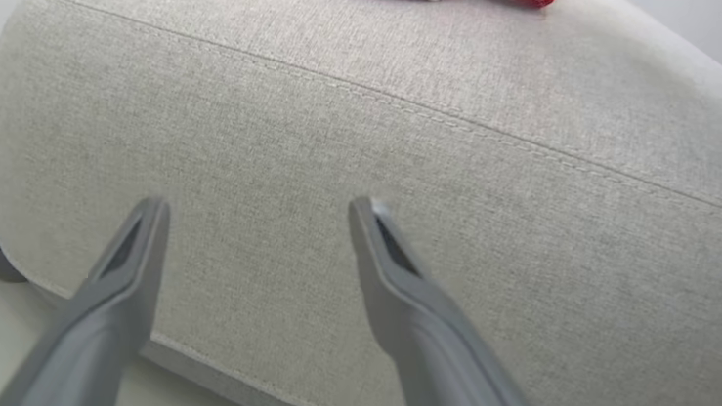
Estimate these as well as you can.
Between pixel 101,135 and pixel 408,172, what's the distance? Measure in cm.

roughly 17.3 cm

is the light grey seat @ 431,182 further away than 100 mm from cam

yes

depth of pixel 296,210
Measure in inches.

roughly 9.7 in

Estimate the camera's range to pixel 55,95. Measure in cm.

roughly 25.2 cm

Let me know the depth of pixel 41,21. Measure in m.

roughly 0.255 m

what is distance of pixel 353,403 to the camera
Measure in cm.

roughly 30.5 cm

